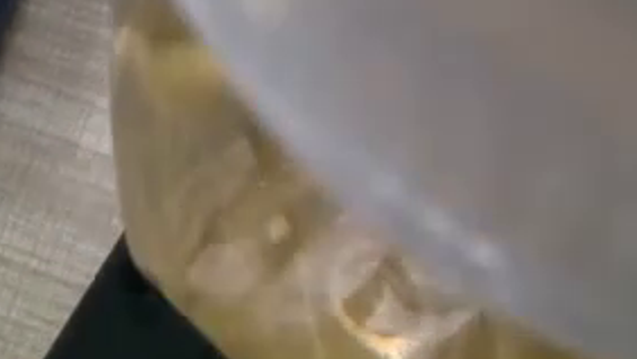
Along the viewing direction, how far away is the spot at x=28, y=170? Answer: ~18.0 centimetres.
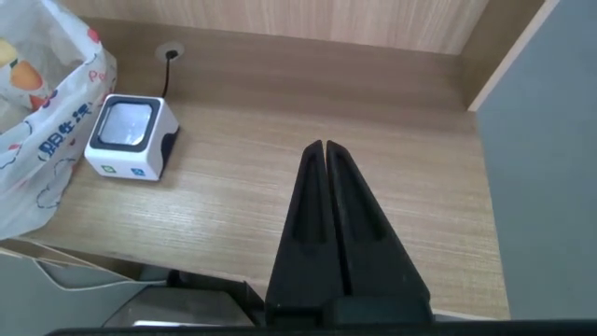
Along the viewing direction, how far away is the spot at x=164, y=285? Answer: ~100.3 centimetres.
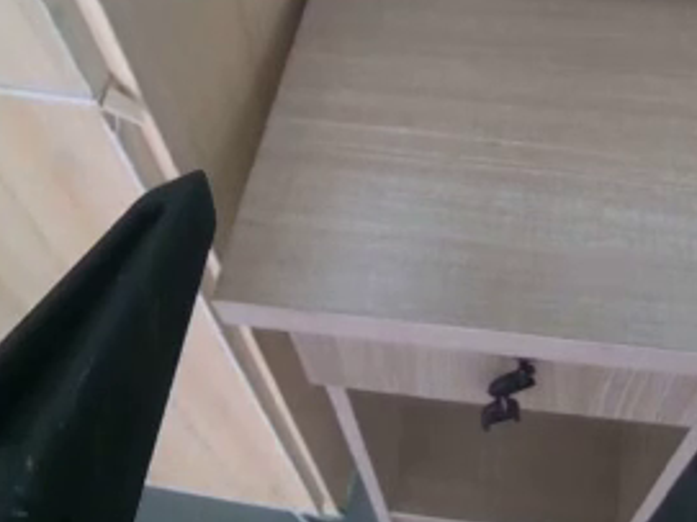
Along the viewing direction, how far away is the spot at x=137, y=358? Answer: ~10.5 centimetres.
